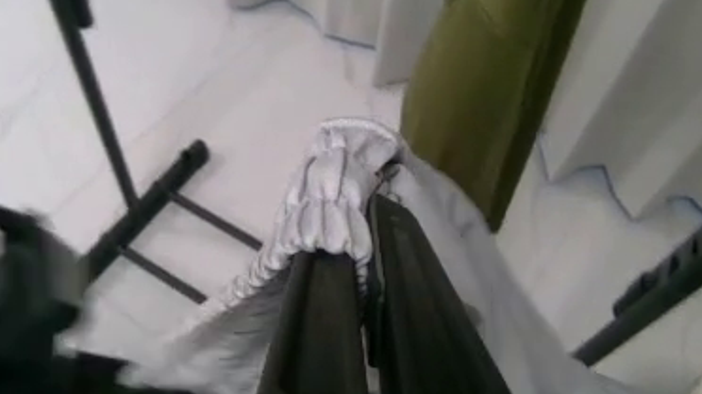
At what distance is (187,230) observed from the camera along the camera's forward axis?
3.679 ft

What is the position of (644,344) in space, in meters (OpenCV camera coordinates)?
(0.515, 0.261, 1.100)

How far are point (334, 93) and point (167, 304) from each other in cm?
59.6

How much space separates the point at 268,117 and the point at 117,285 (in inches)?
18.69

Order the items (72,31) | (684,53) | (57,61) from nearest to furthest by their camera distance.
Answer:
(72,31) < (684,53) < (57,61)

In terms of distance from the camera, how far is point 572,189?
4.195 ft

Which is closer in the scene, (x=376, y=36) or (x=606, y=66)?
(x=606, y=66)

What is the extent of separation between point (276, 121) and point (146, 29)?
0.415 metres

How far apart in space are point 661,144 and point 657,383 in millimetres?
422

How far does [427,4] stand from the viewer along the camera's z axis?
124.2 cm

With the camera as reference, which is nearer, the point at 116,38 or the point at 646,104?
the point at 646,104

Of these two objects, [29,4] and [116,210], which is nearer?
[116,210]

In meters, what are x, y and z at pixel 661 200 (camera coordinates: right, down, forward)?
(0.582, 0.009, 1.193)

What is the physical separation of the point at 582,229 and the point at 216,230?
0.711 m

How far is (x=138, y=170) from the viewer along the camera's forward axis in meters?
1.190

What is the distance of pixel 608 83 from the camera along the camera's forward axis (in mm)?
1083

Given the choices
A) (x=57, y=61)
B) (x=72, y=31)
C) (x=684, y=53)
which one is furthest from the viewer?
(x=57, y=61)

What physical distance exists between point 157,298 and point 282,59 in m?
0.637

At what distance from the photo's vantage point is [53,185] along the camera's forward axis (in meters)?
1.151

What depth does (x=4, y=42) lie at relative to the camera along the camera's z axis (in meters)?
1.346

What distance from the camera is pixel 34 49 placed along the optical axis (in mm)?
1344

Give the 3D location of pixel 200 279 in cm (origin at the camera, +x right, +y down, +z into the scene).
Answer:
(-26.9, 14.9, 106.8)

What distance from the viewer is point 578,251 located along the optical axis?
119.6 cm
